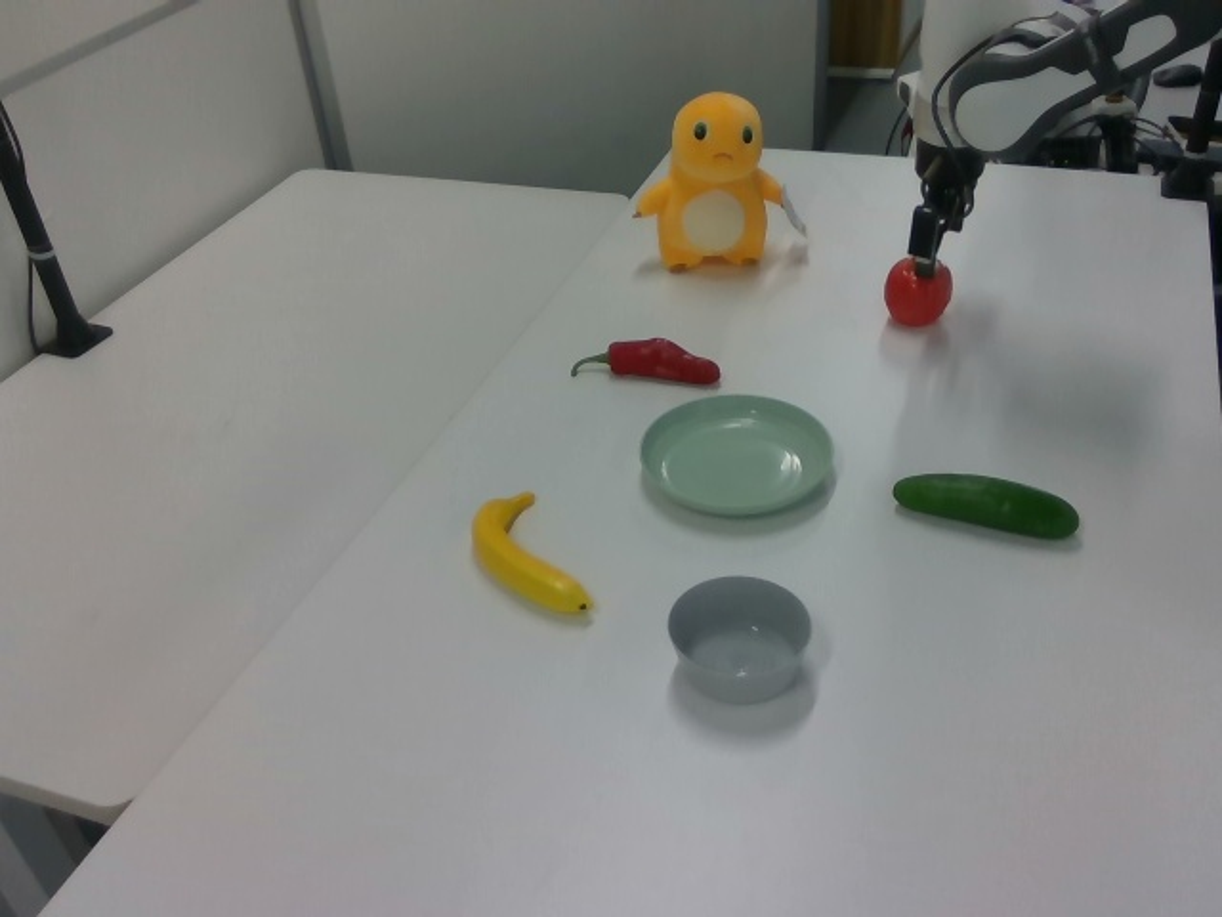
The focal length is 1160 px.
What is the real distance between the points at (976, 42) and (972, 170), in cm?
15.9
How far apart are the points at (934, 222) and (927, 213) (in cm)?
1.3
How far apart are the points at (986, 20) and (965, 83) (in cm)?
9.0
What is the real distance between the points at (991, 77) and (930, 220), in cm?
23.2
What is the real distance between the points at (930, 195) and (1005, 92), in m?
0.239
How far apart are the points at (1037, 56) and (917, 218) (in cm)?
26.9
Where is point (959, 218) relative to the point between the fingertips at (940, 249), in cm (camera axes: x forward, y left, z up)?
0.8, -2.5, 3.8
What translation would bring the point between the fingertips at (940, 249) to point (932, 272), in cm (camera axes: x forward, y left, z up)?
-3.4, 1.9, -3.3
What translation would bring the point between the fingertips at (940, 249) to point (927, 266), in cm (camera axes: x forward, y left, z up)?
-4.5, 2.8, -2.8
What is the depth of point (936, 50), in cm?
116.6
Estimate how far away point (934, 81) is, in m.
1.195
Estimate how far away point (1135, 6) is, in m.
0.963
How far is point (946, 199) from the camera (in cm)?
129.2
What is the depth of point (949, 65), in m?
1.168
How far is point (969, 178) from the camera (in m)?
1.272
